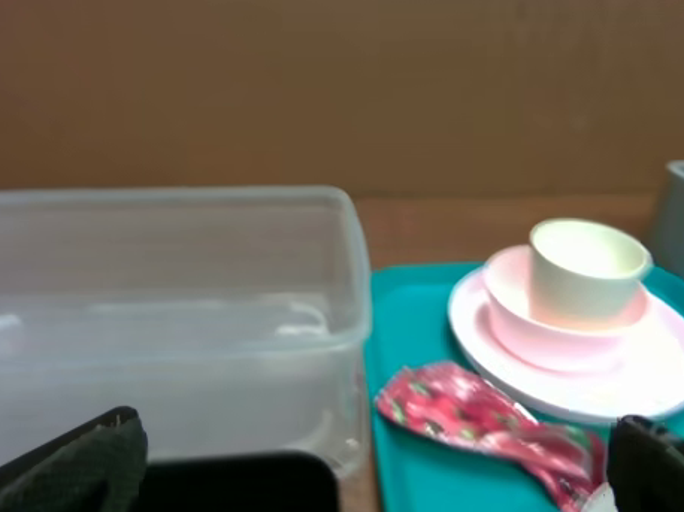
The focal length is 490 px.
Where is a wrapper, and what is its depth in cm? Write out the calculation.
Location: (489, 418)
Endpoints: (395, 375), (597, 484)
Apparent span = √((597 − 395)² + (484 − 375)²) = 230 px
True span ≈ 13.0 cm
Depth = focal length × true span / apparent span = 490 × 13.0 / 230 = 27.7 cm
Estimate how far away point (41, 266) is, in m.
0.379
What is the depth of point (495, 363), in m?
0.335
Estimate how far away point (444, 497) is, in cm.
27.2
